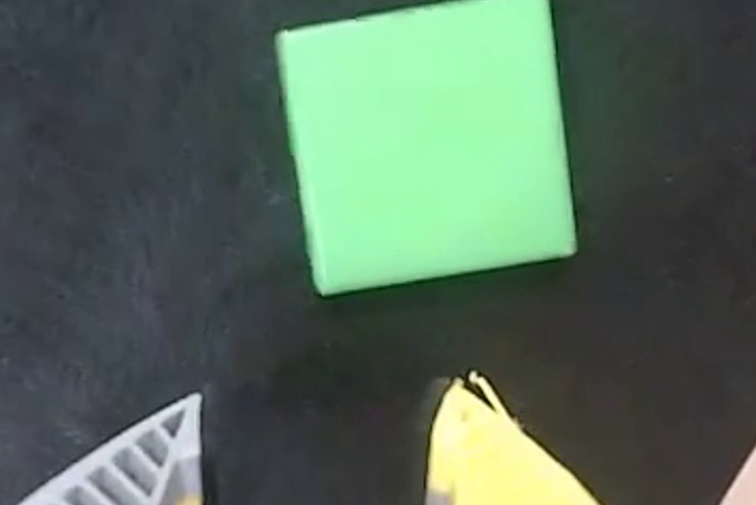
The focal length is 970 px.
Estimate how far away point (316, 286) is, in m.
0.132
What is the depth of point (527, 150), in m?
0.126
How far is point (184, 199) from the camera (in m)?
0.137
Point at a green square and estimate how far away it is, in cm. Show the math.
Pixel: (422, 109)
Opposite edges: (296, 163), (561, 120)
Size in the image = √((561 − 296)² + (163 − 120)²) = 268 px
Physical size ≈ 3.5 cm
Distance from the camera = focal length × physical size / size in the image = 970 × 3.5 / 268 = 12.7 cm
